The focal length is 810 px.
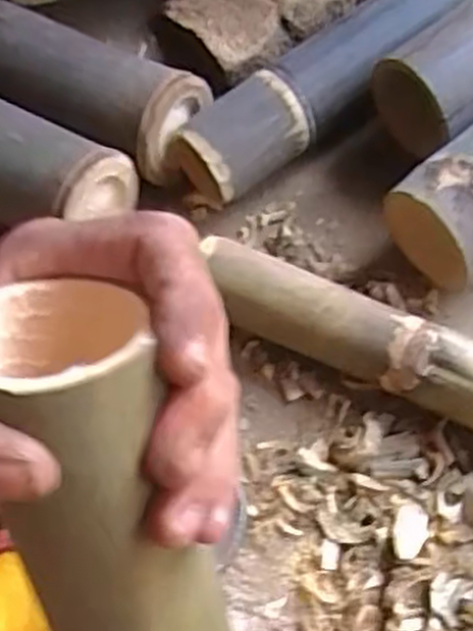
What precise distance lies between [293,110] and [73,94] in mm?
149

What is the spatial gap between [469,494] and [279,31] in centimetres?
38.1

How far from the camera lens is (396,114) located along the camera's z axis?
1.824ft

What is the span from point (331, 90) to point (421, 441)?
0.836 feet

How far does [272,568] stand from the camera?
47.1 cm

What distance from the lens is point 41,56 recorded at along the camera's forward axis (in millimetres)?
592

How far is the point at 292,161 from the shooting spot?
592 mm

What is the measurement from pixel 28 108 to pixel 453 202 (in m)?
0.30

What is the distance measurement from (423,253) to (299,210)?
111 millimetres

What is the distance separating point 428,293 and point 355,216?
0.08 meters

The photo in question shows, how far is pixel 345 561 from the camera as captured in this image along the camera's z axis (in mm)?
460

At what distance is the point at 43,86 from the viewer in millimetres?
591

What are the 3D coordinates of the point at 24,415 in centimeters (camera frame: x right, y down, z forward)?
(-4.6, 2.3, 18.8)

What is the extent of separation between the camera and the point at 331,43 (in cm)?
56.9

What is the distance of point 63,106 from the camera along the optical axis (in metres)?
0.59

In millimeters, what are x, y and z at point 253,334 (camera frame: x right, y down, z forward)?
(13, 13, 529)

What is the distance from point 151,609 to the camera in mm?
232

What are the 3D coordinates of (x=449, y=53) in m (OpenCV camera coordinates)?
(0.141, -0.172, 0.523)
